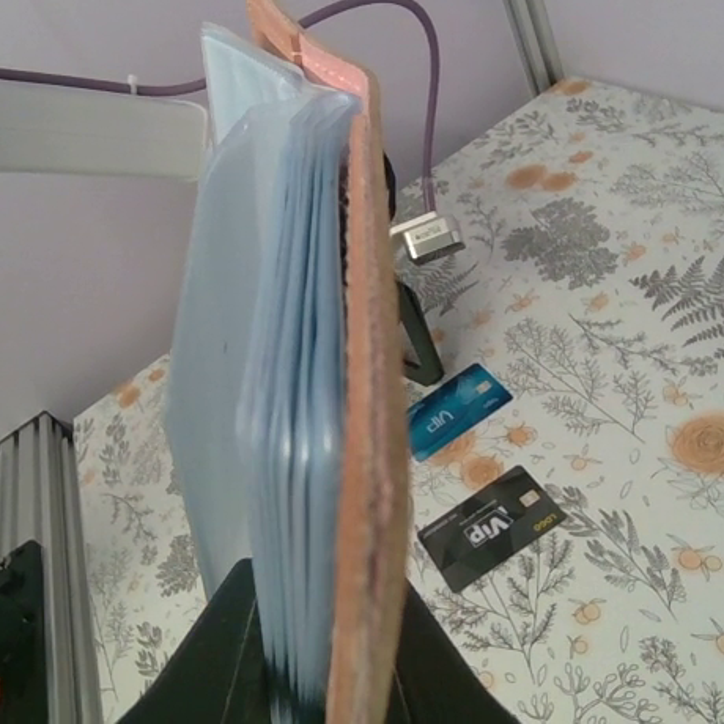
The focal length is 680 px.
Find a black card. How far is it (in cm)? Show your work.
Pixel: (496, 523)
Edges: (436, 564), (544, 490)
Size in the image = sqrt((544 - 436)^2 + (564 - 490)^2) = 131 px
Physical size: about 8.5 cm
Depth = focal length * physical size / size in the image = 680 * 8.5 / 131 = 44.1 cm
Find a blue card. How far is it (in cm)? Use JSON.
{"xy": [472, 394], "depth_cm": 52.2}
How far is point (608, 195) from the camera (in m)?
0.60
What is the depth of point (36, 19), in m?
0.62
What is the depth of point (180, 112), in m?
0.47
